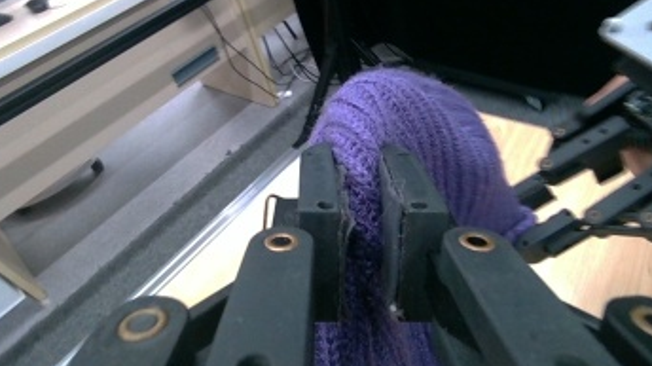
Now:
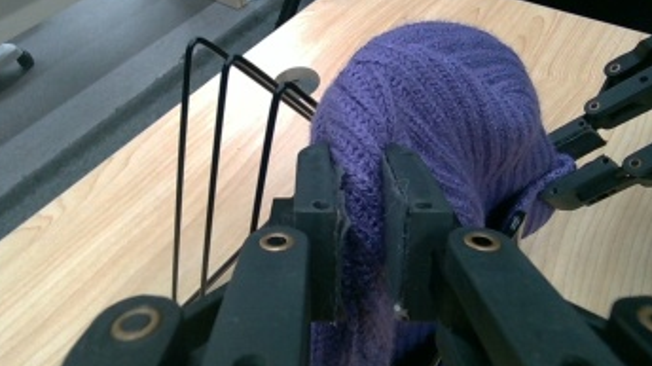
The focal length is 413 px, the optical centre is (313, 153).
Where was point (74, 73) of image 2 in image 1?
[137, 173]
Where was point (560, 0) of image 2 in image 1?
[552, 79]
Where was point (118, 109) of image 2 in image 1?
[176, 203]
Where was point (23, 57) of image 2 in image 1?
[96, 163]
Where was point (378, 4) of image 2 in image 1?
hidden
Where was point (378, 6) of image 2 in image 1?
hidden
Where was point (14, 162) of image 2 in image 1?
[91, 255]
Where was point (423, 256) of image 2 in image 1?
on the gripper
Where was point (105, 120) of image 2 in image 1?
[165, 213]
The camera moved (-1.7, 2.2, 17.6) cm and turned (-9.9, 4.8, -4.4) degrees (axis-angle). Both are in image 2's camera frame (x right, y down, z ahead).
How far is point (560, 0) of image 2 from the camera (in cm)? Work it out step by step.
In image 1: (552, 79)
Lens distortion: small
Without the rotation = (552, 79) rotated by (9.9, -4.8, 4.4) degrees = (524, 25)
Disparity in x = 524 − 560 = -36 px
Pixels from centre = 524 − 313 = 211 px
Depth = (focal length × move right − pixels from centre × move ahead) / disparity = (413 × (-1.7) − 211 × 17.6) / (-36) = (-702.1 − 3713.6) / (-36) = -4415.7 / (-36) = 122.7 cm
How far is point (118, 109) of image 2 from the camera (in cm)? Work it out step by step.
In image 1: (176, 203)
Lens distortion: small
Without the rotation = (176, 203) rotated by (9.9, -4.8, 4.4) degrees = (136, 120)
Disparity in x = 136 − 118 = 18 px
Pixels from centre = 136 − 313 = -177 px
Depth = (focal length × move right − pixels from centre × move ahead) / disparity = (413 × (-1.7) − (-177) × 17.6) / 18 = (-702.1 − (-3115.2)) / 18 = 2413.1 / 18 = 134.1 cm
